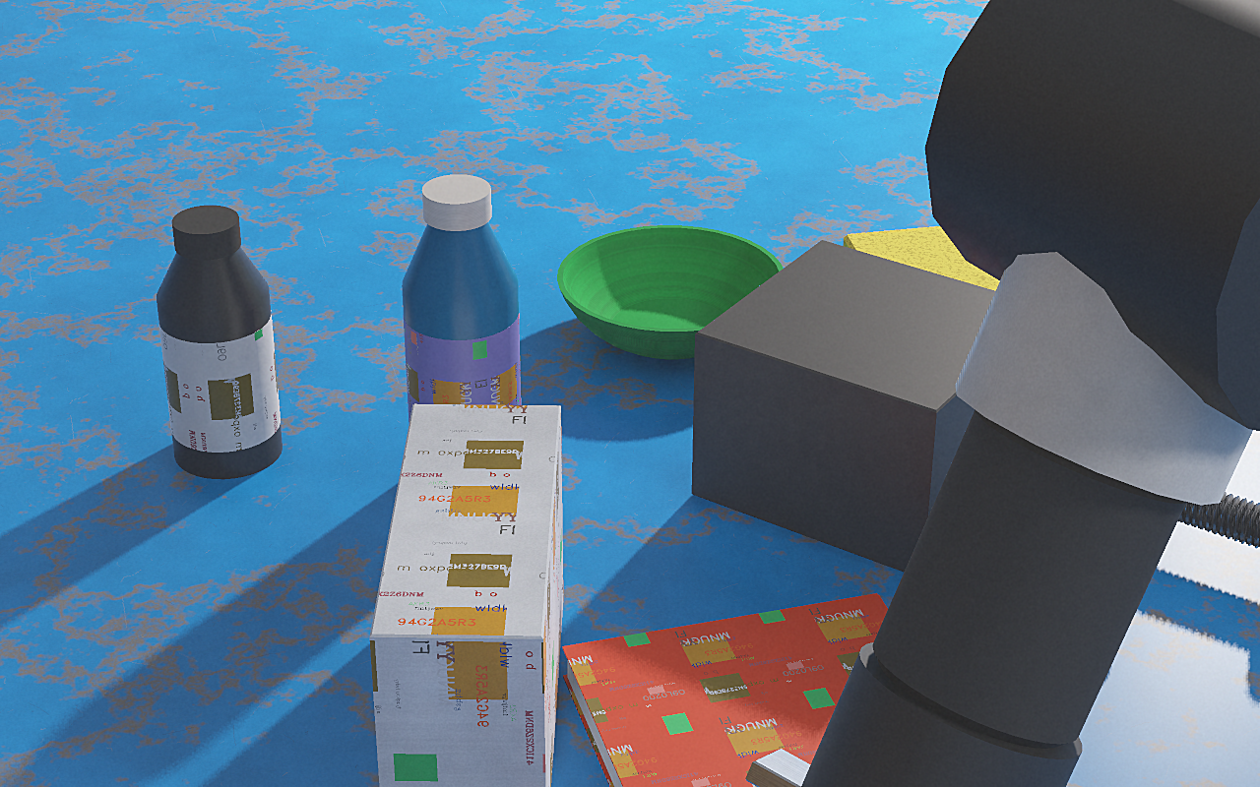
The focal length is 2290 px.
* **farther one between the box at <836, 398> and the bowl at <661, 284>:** The bowl.
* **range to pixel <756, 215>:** 1318 millimeters.
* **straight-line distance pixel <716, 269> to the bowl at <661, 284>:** 31 millimeters.
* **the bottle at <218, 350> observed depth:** 1040 millimeters.
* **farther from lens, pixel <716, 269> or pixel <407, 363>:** Pixel <716, 269>.
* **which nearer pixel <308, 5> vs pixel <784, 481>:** Pixel <784, 481>.
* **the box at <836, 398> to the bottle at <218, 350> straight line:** 282 millimeters.
